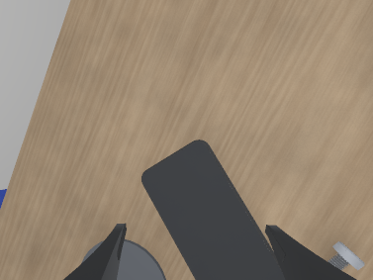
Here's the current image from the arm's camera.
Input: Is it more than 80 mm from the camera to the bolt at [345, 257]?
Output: Yes.
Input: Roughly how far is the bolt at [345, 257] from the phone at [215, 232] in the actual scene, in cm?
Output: About 8.9 cm.
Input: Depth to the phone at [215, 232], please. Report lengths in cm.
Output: 19.2 cm or so.
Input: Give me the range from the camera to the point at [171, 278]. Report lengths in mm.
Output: I'd say 208 mm.
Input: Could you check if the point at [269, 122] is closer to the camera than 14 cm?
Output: No.
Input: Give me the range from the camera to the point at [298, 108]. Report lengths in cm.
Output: I'd say 19.0 cm.
